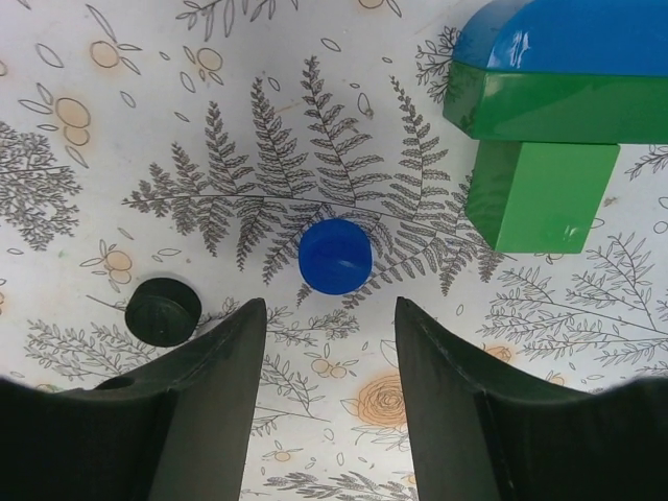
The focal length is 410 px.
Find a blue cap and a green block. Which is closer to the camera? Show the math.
Blue cap: pixel (335, 247), depth ≈ 15.9 cm
Green block: pixel (537, 192), depth ≈ 13.0 cm
Compare the depths: 13.0 < 15.9
Closer: green block
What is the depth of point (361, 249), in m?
0.161
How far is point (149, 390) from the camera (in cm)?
6.7
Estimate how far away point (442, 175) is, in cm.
15.9
